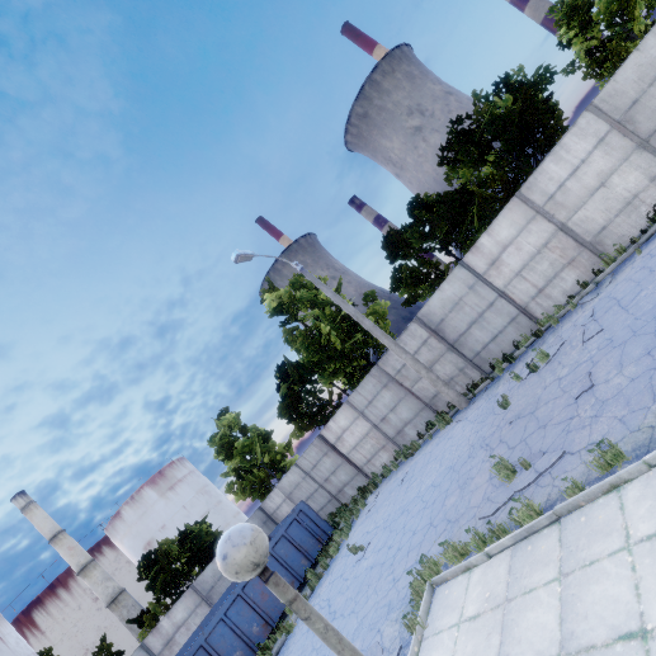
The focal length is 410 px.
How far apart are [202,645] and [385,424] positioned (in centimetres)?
1072

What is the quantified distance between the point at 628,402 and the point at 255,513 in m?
23.8

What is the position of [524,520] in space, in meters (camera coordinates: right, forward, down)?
(3.16, 6.30, 3.09)

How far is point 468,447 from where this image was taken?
38.3 ft

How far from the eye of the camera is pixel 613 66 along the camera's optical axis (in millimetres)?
14399

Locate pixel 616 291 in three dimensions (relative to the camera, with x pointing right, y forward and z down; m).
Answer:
(7.69, 10.46, -0.97)

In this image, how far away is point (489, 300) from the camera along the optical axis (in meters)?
14.8

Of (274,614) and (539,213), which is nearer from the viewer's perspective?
(539,213)

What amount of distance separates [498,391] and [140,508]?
52.6 m

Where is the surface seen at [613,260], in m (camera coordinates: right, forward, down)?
(8.89, 12.21, -2.07)

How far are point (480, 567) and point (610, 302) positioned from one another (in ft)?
24.8

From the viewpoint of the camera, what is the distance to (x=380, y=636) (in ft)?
26.3

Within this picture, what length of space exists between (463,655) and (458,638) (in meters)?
0.35

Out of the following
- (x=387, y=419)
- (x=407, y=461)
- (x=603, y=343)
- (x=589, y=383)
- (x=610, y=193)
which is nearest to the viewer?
(x=589, y=383)

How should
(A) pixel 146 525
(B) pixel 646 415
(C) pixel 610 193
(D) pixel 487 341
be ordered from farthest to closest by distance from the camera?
(A) pixel 146 525 → (D) pixel 487 341 → (C) pixel 610 193 → (B) pixel 646 415

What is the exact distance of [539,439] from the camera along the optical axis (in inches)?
320

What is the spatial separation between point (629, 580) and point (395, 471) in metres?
14.5

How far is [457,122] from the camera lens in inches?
681

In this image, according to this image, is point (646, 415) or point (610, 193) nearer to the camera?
point (646, 415)

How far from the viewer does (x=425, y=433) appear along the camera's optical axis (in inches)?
714

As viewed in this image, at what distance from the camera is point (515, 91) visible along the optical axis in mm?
16278

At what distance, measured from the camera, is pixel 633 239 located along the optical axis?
11.6m

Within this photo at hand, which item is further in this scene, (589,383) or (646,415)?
(589,383)
